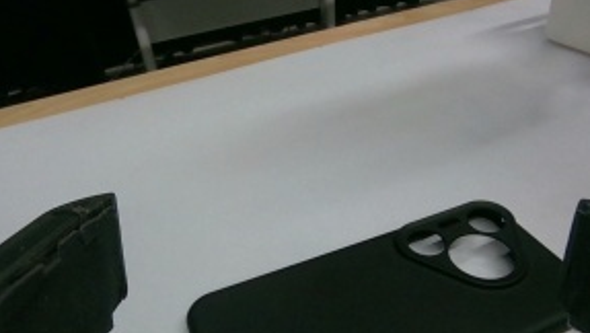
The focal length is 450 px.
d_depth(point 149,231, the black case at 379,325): 3 in
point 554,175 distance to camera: 10 in
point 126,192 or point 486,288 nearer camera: point 486,288
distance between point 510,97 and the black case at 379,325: 10 in
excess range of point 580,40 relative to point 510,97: 2 in
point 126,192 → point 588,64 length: 15 in
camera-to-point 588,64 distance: 15 in
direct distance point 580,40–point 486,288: 13 in
